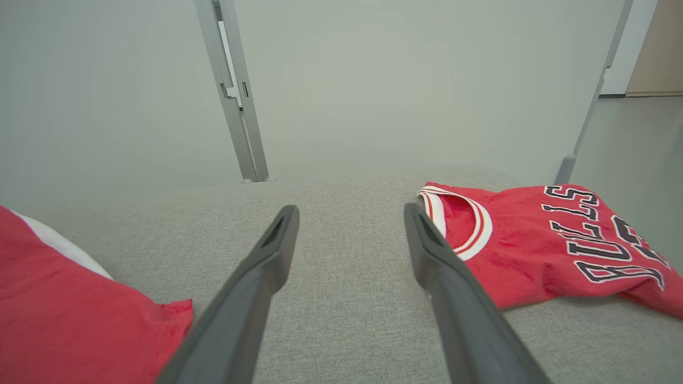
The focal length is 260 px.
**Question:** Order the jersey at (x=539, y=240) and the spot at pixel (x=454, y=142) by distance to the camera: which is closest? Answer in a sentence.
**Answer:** Of the jersey at (x=539, y=240) and the spot at pixel (x=454, y=142), the lower depth value goes to the jersey at (x=539, y=240).

